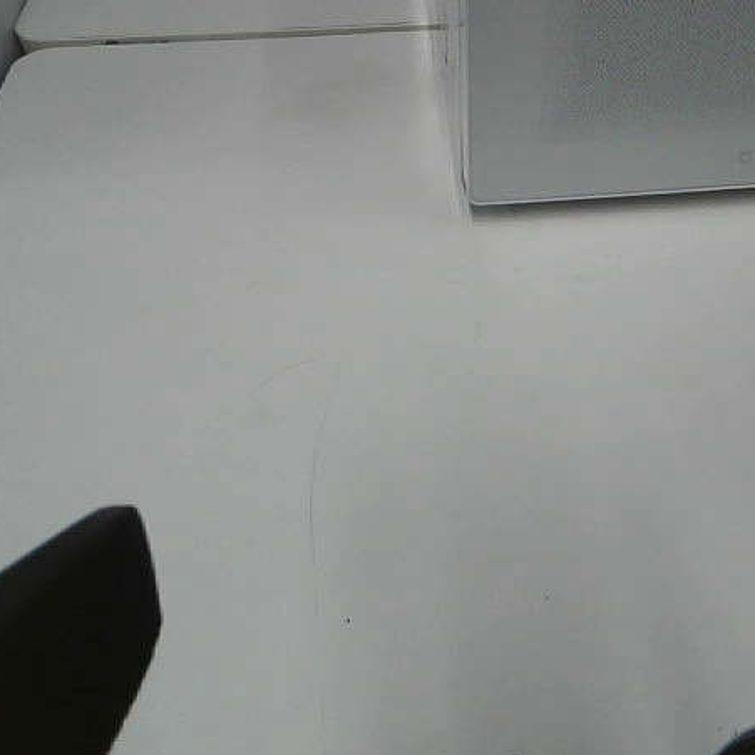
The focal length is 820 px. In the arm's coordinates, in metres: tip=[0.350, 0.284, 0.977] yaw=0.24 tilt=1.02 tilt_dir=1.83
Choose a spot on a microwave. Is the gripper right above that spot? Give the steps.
Microwave: pixel (737, 84)
Where the gripper would land: below the picture
Gap right in the picture ≈ 0.147 m
Gap up in the picture ≈ 0.380 m
Picture right, in the arm's axes = (cos(yaw), sin(yaw)) = (cos(0.24), sin(0.24)) = (0.971, 0.238)
Picture up, in the arm's axes = (-sin(yaw), cos(yaw)) = (-0.238, 0.971)
Move = gap right × picture right + gap up × picture up = 0.147 × (0.971, 0.238) + 0.380 × (-0.238, 0.971) = (0.052, 0.404) m
Goal = tip + move = (0.350, 0.284) + (0.052, 0.404) = (0.402, 0.688) m
Distance to move = √(0.052² + 0.404²) = 0.407 m
Lined up (within 0.02 m)? 0.407 ≥ 0.02, so no
